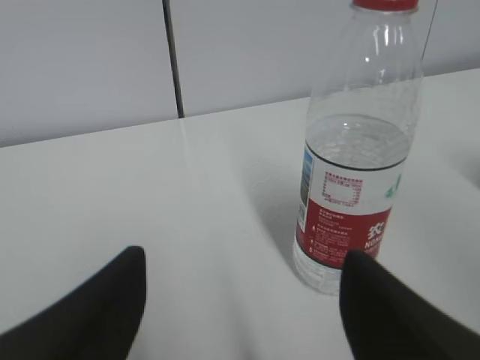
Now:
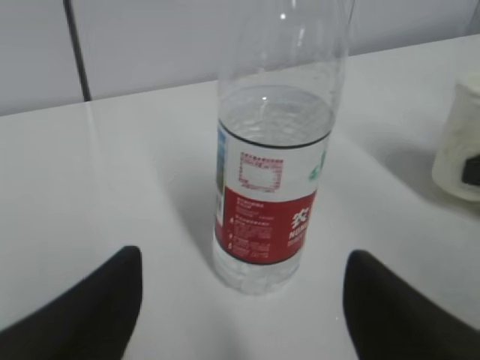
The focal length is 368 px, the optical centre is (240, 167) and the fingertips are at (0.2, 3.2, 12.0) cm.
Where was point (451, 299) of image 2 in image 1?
out of view
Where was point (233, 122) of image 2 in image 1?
[317, 145]
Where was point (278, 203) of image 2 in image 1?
[356, 216]
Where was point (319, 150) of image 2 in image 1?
[395, 173]
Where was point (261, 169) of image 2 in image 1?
[342, 187]
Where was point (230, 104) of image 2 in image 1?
[316, 129]
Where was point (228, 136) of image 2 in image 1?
[314, 158]
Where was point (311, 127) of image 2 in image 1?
[389, 153]
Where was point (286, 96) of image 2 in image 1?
[366, 125]
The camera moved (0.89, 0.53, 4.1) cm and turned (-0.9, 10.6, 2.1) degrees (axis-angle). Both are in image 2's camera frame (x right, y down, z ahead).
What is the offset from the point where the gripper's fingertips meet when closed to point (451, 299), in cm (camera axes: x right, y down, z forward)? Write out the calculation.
Same point in image 1: out of view, so can't triangulate
Depth ≈ 24.6 cm
Right of the camera ≈ 14.0 cm
Down from the camera ≈ 8.7 cm
Offset = (right, down, depth) − fingertips = (14.0, 8.7, 24.6) − (0.2, 3.2, 12.0) = (13.8, 5.5, 12.6) cm
Between the fingers? no
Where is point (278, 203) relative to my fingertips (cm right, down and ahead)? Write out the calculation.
Same point in image 1: (356, 216)
Lens distortion: small
Corrected for the turn = (356, 216) rotated by (0.9, -10.6, -2.1) degrees = (286, 205)
Shift in x = 286 − 278 = 8 px, too small to triangulate
Depth ≈ 19.3 cm
Right of the camera = (x − centre x) × depth ÷ focal length = (278 − 240) × 19.3 ÷ 368 = 2.0 cm
Down from the camera = (y − centre y) × depth ÷ focal length = (203 − 167) × 19.3 ÷ 368 = 1.9 cm
Offset = (right, down, depth) − fingertips = (2.0, 1.9, 19.3) − (0.2, 3.2, 12.0) = (1.8, -1.3, 7.3) cm
Between the fingers? no
